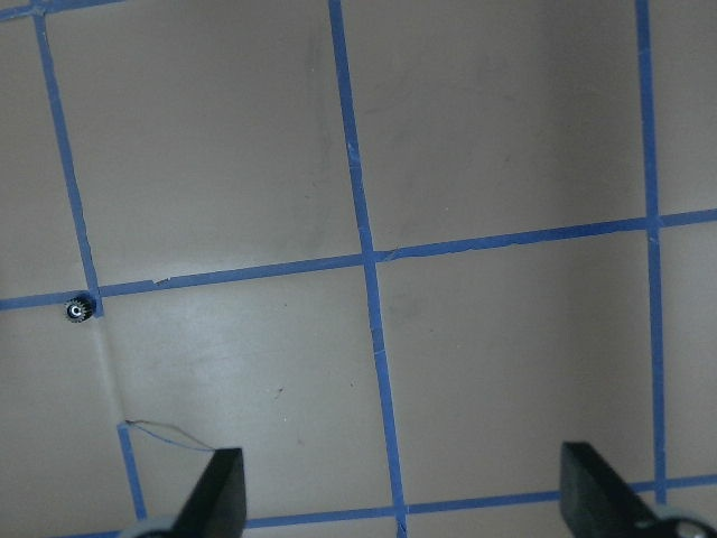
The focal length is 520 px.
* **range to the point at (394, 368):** 0.463 meters
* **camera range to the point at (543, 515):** 0.479 meters
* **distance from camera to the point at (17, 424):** 0.487 meters
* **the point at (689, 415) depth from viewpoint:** 0.459 meters
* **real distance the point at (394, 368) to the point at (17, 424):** 0.359 meters
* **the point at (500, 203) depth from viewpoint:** 0.436 meters
